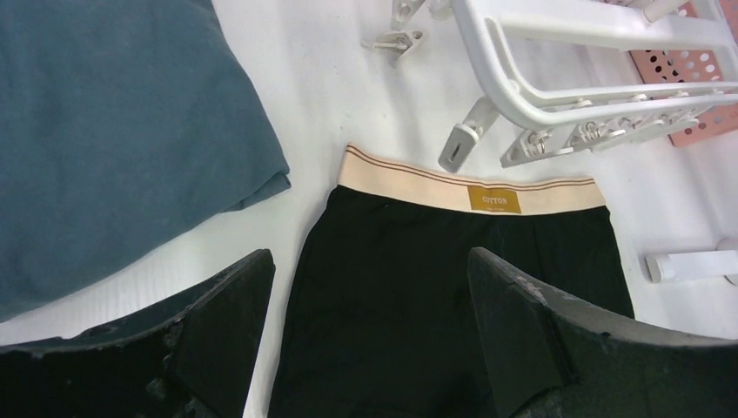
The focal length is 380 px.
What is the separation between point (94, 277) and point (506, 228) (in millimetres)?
309

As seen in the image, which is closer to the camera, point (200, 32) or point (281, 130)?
point (200, 32)

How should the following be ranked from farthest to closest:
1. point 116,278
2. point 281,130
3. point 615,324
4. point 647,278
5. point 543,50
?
point 543,50 → point 647,278 → point 281,130 → point 116,278 → point 615,324

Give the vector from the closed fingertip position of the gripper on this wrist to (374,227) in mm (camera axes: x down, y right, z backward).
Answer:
(-5, 2, -143)

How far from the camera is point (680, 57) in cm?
46.0

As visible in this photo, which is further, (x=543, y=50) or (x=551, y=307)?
(x=543, y=50)

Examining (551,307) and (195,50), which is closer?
(551,307)

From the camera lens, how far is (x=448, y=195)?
32.8 centimetres

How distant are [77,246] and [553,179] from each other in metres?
0.391

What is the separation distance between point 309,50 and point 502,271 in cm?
27.1

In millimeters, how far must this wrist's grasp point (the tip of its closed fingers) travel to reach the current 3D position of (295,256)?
132

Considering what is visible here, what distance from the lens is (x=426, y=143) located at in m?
0.339

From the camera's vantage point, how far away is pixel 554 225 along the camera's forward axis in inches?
14.37

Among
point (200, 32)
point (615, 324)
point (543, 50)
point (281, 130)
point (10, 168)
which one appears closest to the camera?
point (615, 324)

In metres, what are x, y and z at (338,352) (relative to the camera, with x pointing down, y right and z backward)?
(0.098, -0.025, -0.259)

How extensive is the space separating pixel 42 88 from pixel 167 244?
4.29 inches

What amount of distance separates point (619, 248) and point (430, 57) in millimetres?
286

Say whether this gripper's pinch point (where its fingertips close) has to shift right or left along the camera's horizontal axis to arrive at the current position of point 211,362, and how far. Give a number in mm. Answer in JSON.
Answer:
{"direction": "left", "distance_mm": 38}

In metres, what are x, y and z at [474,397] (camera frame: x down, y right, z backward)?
(0.142, 0.075, -0.283)

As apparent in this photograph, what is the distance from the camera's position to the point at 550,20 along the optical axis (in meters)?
0.204

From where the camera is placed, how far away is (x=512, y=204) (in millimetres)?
352

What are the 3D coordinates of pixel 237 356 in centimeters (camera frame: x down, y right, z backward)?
(4.2, -4.0, -10.8)

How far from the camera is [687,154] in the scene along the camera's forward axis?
1.645ft

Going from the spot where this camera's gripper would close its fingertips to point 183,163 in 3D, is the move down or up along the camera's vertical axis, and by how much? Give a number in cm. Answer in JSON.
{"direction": "up", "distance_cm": 4.8}

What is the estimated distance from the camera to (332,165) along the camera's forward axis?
29.9cm

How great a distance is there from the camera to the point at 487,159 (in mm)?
363

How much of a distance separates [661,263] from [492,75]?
1.150ft
